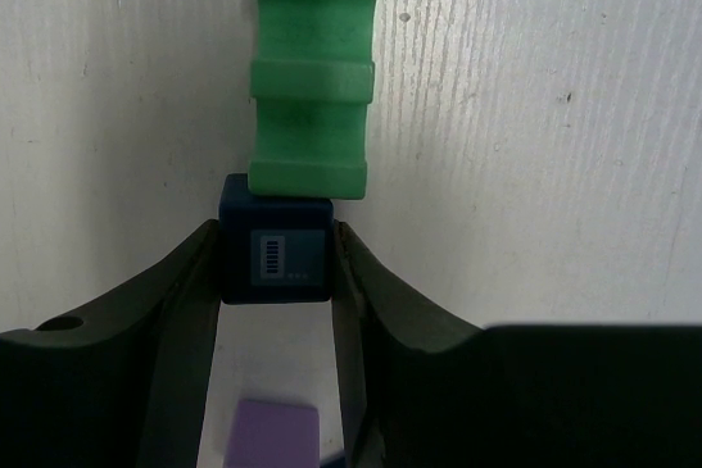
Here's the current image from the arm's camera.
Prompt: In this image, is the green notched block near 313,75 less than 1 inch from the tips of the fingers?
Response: no

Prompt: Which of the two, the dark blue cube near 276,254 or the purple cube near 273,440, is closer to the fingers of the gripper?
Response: The dark blue cube is closer.

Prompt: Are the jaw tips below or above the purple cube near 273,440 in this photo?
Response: The jaw tips appear above the purple cube near 273,440 in the photo.

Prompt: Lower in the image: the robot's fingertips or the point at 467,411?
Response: The point at 467,411 is lower in the image.

